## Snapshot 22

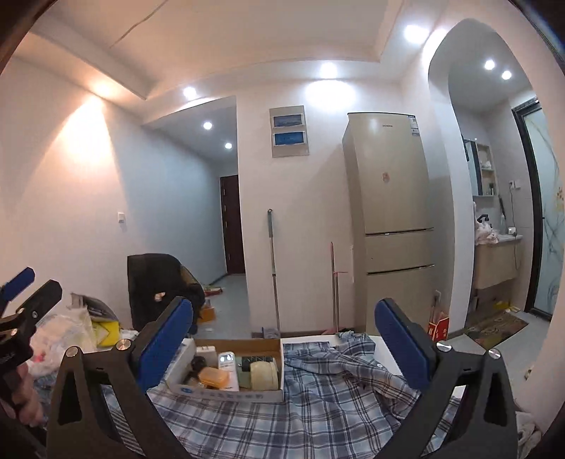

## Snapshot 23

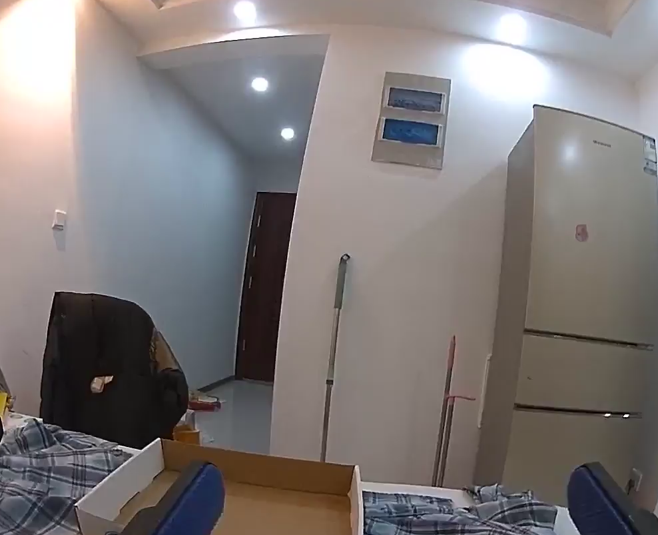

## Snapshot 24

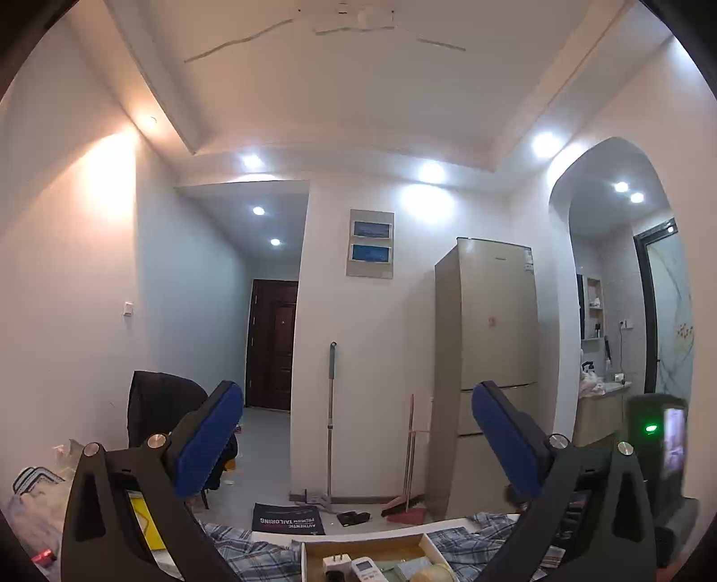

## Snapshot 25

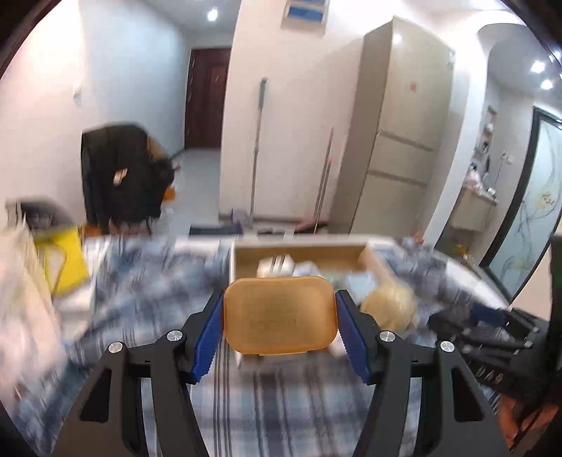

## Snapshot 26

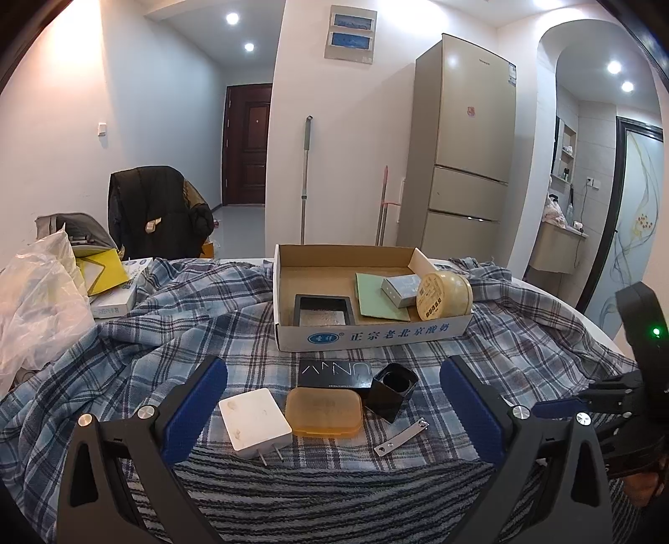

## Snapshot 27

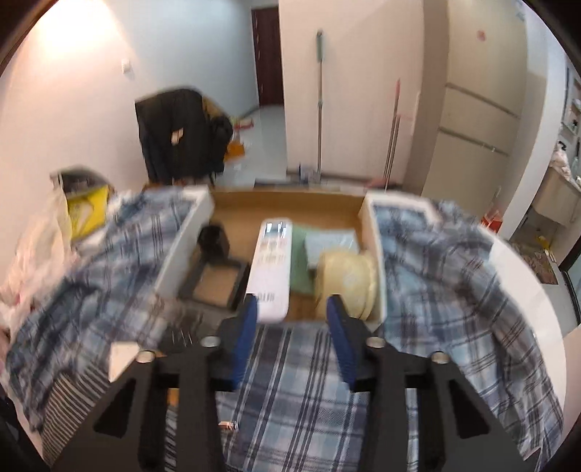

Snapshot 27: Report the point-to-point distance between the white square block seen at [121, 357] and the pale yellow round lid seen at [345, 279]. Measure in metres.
About 0.25 meters, straight-line.
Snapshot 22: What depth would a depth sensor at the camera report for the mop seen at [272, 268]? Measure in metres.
That's 1.84 meters.
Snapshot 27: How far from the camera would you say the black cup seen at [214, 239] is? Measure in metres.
0.25 meters or so.
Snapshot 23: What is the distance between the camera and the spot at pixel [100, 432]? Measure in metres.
I'd say 1.30 meters.
